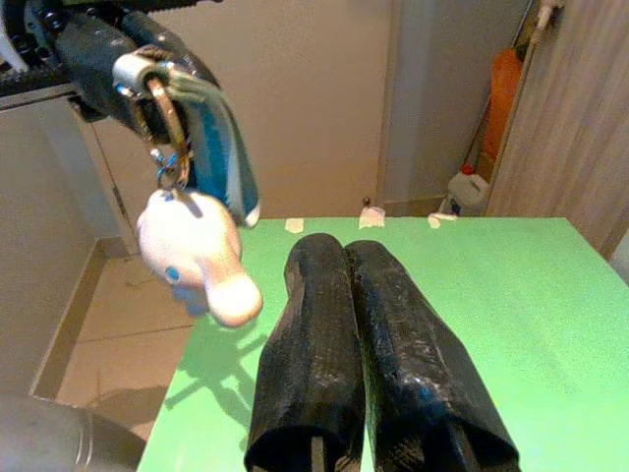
the white plush charm @ (198, 258) z distance from camera (millimetres) = 116
greater camera distance (the spot at pixel (352, 322), the spot at pixel (397, 42)) = spot at pixel (397, 42)
viewer distance to the spot at pixel (571, 283) (millimetres) = 570
depth reading for the spot at pixel (466, 295) (millimetres) = 556
the spot at pixel (12, 417) depth estimate (millimetres) = 371
range to the spot at pixel (245, 347) (millimetres) = 482
real distance the spot at pixel (571, 283) to the white plush charm @ (198, 258) (millimetres) = 616
depth reading for the spot at pixel (616, 285) (millimetres) = 565
